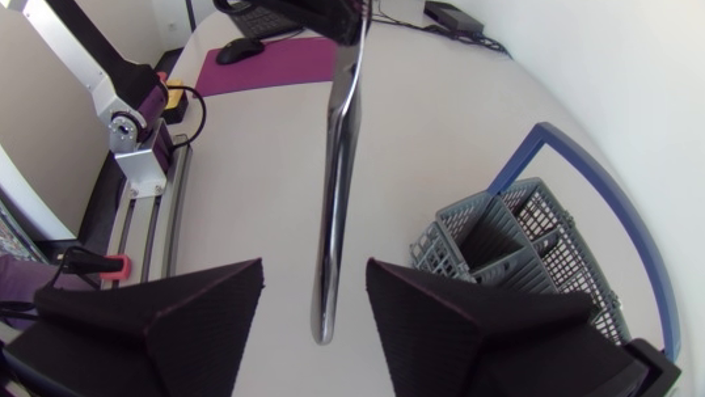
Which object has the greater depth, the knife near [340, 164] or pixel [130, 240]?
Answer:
I think pixel [130, 240].
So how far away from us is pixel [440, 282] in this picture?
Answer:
About 85 millimetres.
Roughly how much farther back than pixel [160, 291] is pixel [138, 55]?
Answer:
Looks like 1608 millimetres.
